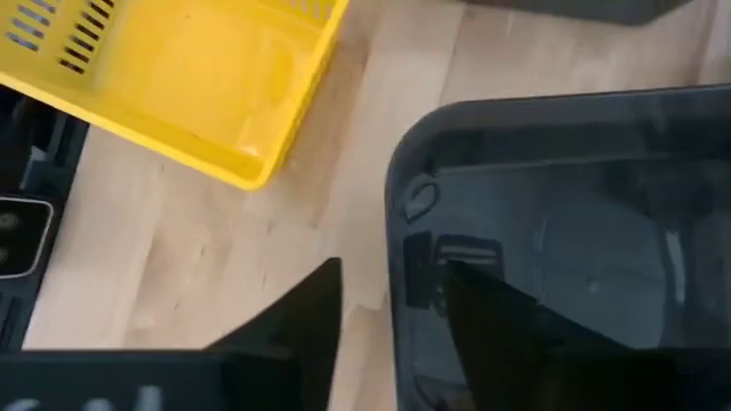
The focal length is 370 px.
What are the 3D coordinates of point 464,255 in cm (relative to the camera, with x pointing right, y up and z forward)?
(5.4, -2.5, 19.5)

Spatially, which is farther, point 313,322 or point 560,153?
point 560,153

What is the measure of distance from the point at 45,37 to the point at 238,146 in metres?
0.108

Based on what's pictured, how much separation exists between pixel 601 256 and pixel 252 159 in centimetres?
19.5

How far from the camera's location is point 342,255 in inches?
8.30

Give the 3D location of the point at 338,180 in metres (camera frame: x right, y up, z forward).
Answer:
(-0.014, 0.015, 0.211)

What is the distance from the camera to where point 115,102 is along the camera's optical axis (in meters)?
0.213

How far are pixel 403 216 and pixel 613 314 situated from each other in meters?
0.121

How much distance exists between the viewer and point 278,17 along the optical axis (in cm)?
21.3

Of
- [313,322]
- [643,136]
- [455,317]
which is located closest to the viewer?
[313,322]

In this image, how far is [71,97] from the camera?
0.605 ft

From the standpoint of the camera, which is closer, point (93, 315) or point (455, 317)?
point (455, 317)

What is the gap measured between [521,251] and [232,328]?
168 mm

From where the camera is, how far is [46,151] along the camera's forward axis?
21.2 cm

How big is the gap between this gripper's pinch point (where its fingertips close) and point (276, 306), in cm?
4.5

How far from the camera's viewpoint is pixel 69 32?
7.71 inches

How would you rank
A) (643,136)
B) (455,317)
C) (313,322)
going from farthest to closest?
1. (643,136)
2. (455,317)
3. (313,322)

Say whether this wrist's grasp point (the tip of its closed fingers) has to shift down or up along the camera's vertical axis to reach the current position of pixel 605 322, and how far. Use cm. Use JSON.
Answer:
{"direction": "down", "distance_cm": 4.1}

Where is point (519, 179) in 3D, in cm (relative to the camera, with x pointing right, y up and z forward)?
(8.2, 1.5, 19.3)

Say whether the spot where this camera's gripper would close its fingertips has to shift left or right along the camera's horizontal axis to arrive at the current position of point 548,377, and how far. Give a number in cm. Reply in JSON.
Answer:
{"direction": "right", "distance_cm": 1.8}

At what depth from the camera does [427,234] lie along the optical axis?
7.72 inches

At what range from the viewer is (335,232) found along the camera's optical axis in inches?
8.30

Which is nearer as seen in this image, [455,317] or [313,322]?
[313,322]

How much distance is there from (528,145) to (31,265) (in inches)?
11.04

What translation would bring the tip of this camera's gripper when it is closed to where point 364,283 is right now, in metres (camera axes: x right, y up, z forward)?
(-0.009, -0.025, 0.102)

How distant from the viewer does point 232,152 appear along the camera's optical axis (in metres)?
0.210

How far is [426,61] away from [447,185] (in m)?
0.074
